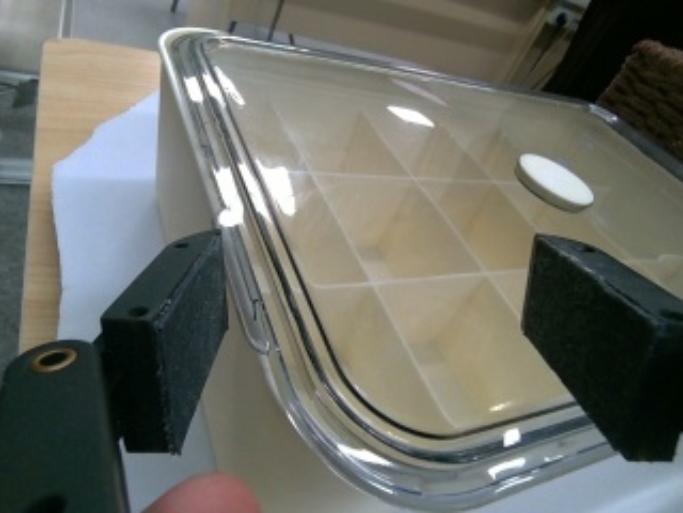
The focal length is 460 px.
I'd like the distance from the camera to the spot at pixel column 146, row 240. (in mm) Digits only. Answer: 209
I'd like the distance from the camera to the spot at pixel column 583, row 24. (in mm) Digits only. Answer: 1468
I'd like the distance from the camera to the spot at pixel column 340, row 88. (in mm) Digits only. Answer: 251
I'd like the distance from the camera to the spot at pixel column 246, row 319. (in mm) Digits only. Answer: 94
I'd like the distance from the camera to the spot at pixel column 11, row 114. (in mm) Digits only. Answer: 1220
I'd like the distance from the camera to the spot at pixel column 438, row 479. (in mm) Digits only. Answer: 94
